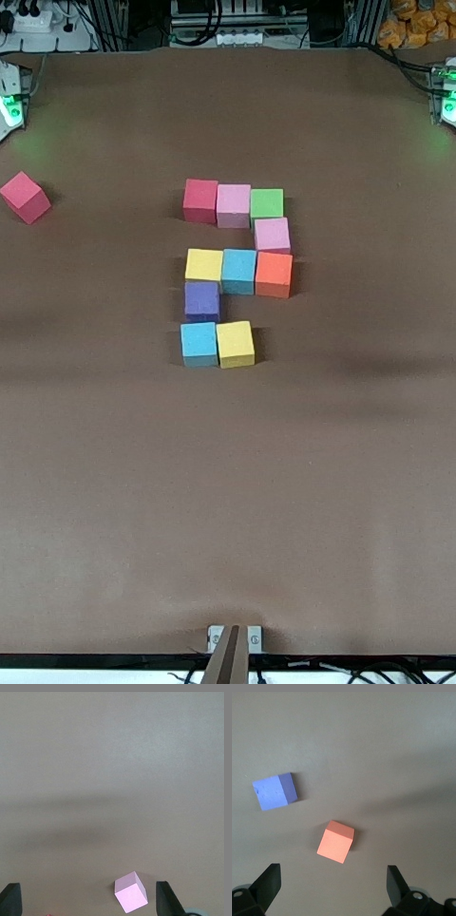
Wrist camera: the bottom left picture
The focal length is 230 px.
Could you tell me the side and height adjustment to line the gripper up with the loose pink block at pixel (131, 892)?
Right: 7.8cm, down: 20.0cm
Estimate the distance from the camera to the loose pink block at pixel (131, 892).
54.4cm
